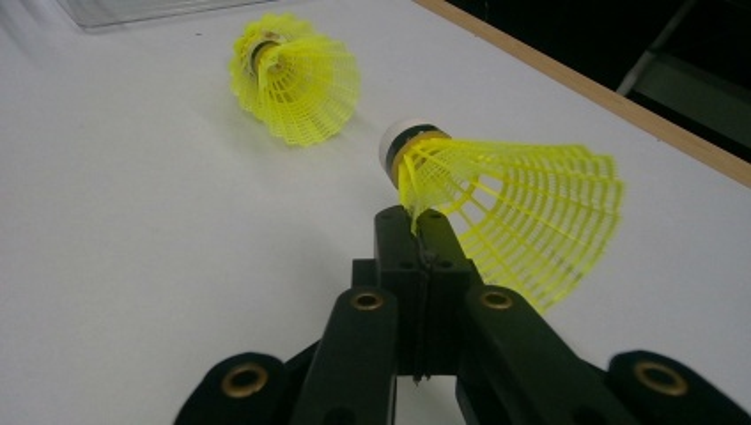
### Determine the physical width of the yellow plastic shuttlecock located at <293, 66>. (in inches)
The width across the yellow plastic shuttlecock located at <293, 66> works out to 3.2 in.

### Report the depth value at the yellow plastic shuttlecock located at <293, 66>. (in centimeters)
In this image, the depth of the yellow plastic shuttlecock located at <293, 66> is roughly 25.2 cm.

